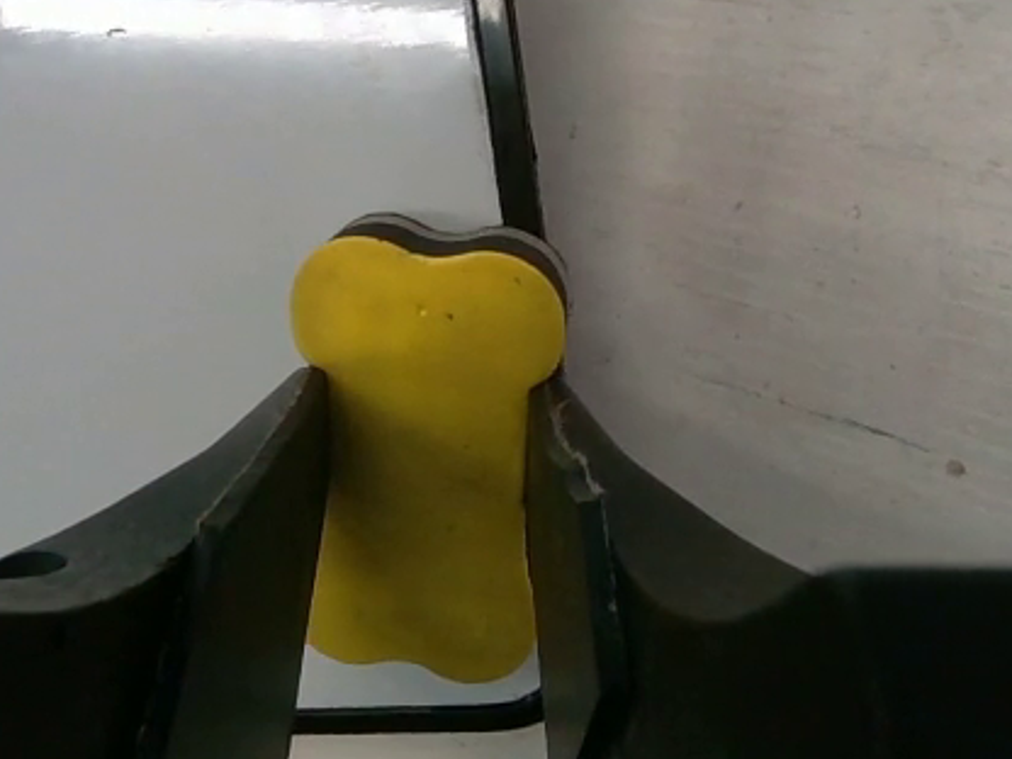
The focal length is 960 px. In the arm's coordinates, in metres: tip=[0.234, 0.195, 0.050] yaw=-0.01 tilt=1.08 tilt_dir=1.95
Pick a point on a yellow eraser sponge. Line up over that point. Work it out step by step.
Yellow eraser sponge: pixel (424, 434)
Spot straight below the gripper: (429, 395)
Error right in the image: about 0.004 m
Error up in the image: about -0.005 m
Image right, in the arm's axes = (cos(yaw), sin(yaw)) = (cos(-0.01), sin(-0.01)) = (1.000, -0.010)
Image up, in the arm's axes = (-sin(yaw), cos(yaw)) = (0.010, 1.000)
Move = error right * image right + error up * image up = 0.004 * (1.000, -0.010) + (-0.005) * (0.010, 1.000) = (0.004, -0.005) m
Target = tip + move = (0.234, 0.195) + (0.004, -0.005) = (0.238, 0.190) m
Length of the move = sqrt(0.004^2 + (-0.005)^2) = 0.006 m
Lined up before moving (within 0.02 m)? 0.006 < 0.02, so yes
